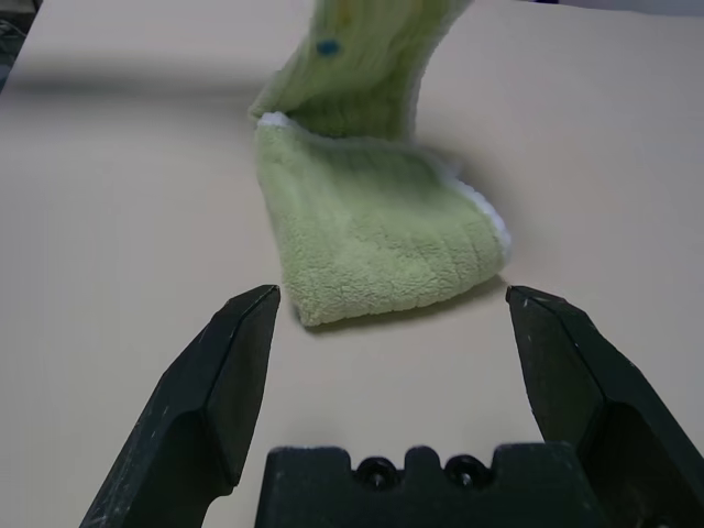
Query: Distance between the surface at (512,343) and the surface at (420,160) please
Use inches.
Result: About 5.2 in
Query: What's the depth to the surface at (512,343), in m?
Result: About 0.233 m
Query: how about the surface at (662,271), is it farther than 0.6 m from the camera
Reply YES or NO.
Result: NO
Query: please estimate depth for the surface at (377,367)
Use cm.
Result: About 20.7 cm
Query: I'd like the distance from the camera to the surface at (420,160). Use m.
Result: About 0.289 m
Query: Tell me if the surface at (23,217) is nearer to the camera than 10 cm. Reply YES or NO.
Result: NO
